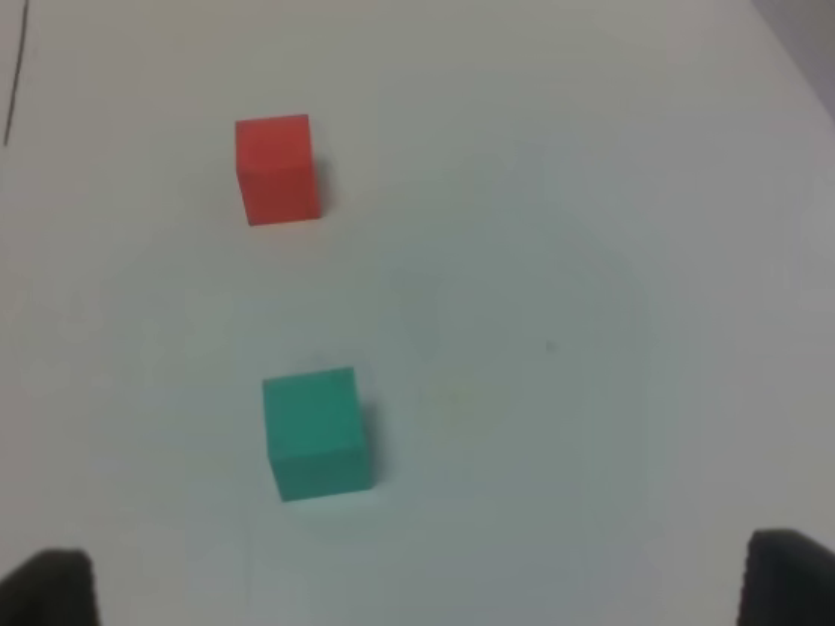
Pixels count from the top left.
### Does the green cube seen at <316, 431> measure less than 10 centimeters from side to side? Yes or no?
yes

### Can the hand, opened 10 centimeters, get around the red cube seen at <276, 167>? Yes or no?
yes

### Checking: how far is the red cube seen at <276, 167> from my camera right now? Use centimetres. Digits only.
47.8

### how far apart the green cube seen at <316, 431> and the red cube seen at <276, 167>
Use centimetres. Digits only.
16.5

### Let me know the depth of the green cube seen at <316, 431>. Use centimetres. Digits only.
38.1

